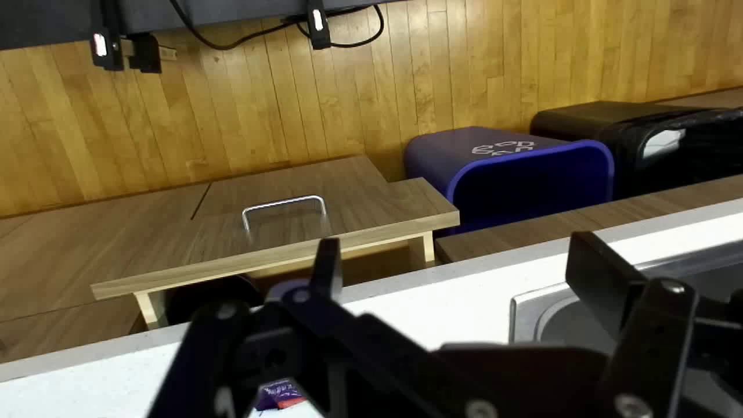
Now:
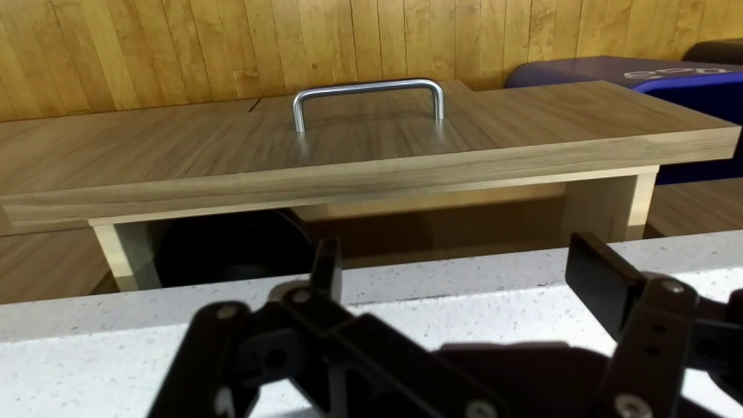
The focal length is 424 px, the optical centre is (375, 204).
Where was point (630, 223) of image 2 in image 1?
[426, 260]
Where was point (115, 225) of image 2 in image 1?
[148, 293]
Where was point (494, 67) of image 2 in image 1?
[394, 140]
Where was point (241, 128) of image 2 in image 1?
[211, 228]
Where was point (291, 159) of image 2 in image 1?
[244, 247]
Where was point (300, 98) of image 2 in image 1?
[246, 212]
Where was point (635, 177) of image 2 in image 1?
[422, 237]
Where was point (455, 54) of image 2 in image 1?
[363, 134]
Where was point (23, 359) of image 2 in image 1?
[110, 367]
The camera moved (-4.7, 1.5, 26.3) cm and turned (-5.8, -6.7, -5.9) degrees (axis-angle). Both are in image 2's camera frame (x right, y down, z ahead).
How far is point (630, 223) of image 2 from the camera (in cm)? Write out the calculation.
In image 1: (426, 260)
Lens distortion: small
Corrected for the turn = (426, 260) rotated by (5.8, 6.7, 5.9) degrees = (473, 225)
Parallax in x = 473 − 630 = -157 px
Pixels from centre = 473 − 375 = 98 px
Depth = (focal length × move right − pixels from centre × move ahead) ÷ parallax = (424 × (-4.7) − 98 × 26.3) ÷ (-157) = (-1992.8 − 2577.4) ÷ (-157) = -4570.2 ÷ (-157) = 29.1 cm
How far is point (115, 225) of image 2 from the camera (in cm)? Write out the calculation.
In image 1: (148, 293)
Lens distortion: small
Corrected for the turn = (148, 293) rotated by (5.8, 6.7, 5.9) degrees = (206, 226)
Parallax in x = 206 − 115 = 91 px
Pixels from centre = 206 − 375 = -169 px
Depth = (focal length × move right − pixels from centre × move ahead) ÷ parallax = (424 × (-4.7) − (-169) × 26.3) ÷ 91 = (-1992.8 − (-4444.7)) ÷ 91 = 2451.9 ÷ 91 = 26.9 cm
